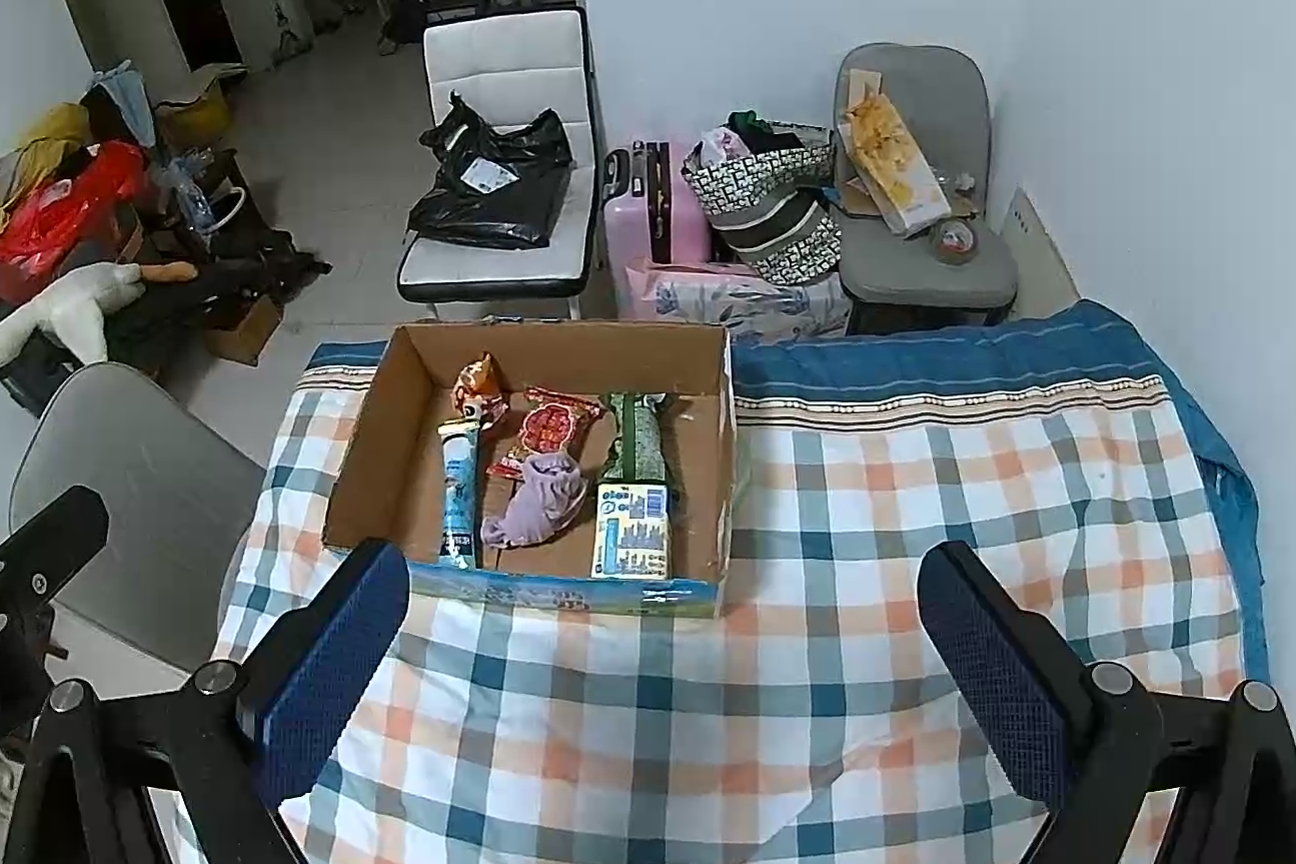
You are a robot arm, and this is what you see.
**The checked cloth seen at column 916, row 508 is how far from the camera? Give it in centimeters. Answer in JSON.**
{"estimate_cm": 54.8}

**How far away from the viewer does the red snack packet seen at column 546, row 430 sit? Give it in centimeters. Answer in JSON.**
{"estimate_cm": 59.6}

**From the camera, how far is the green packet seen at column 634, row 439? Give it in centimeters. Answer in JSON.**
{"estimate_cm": 55.7}

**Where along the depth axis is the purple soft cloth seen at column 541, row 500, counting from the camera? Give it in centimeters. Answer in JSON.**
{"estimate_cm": 51.4}

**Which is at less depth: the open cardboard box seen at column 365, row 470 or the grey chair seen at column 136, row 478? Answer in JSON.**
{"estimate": "open cardboard box"}

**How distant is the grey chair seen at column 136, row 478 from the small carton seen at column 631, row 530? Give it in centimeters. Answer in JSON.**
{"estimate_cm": 77.4}

